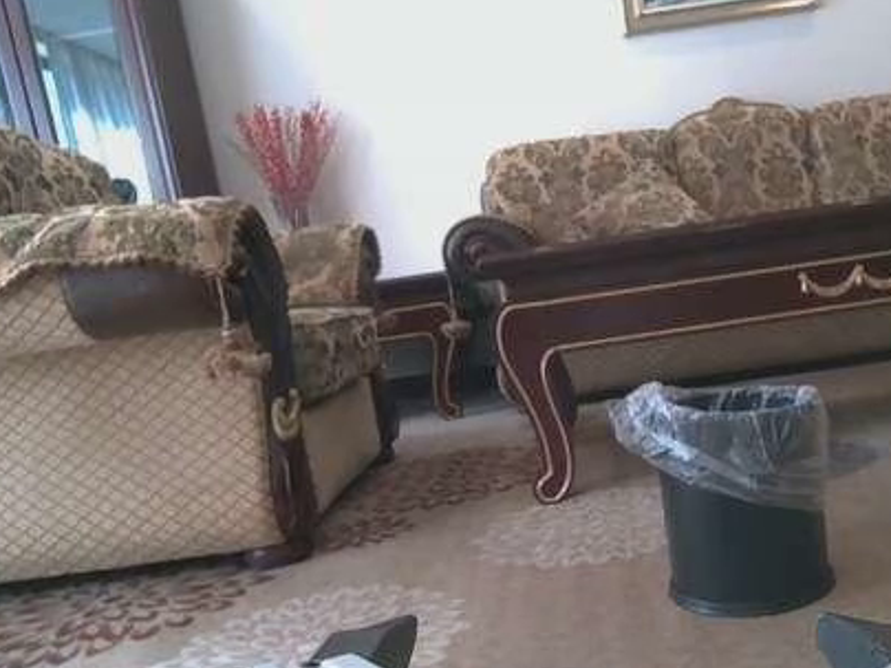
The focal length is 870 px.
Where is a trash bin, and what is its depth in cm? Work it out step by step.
Pixel: (735, 453)
Opposite edges: (718, 390), (728, 615)
Apparent span = sqrt((728 - 718)^2 + (615 - 390)^2) = 225 px
Physical span: about 30.5 cm
Depth = focal length * physical span / apparent span = 870 * 30.5 / 225 = 117.9 cm
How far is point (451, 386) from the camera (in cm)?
304.7
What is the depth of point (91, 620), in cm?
146.9
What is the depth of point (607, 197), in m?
3.313
